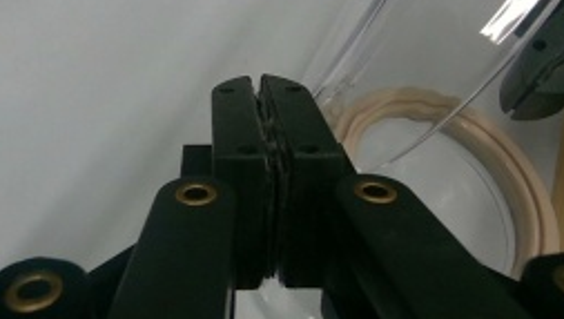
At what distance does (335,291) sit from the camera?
84 mm

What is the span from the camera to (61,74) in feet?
0.774

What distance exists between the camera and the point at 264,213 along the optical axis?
0.289 ft

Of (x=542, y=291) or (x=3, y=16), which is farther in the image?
(x=3, y=16)

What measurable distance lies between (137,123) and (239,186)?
0.167 metres

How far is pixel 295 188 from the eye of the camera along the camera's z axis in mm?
86

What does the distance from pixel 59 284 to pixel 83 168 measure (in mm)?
173

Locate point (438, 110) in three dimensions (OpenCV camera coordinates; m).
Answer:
(0.054, -0.018, 0.177)

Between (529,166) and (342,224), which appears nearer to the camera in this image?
(342,224)

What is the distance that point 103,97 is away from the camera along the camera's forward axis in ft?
0.782

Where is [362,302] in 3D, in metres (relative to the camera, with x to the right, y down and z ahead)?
(0.012, 0.021, 0.077)

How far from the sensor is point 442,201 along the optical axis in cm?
27.2

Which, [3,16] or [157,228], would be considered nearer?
[157,228]

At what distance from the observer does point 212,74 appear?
26.6 centimetres

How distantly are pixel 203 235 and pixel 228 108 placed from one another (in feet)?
0.140

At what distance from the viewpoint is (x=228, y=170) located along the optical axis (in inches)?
3.35

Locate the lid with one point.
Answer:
(462, 1)
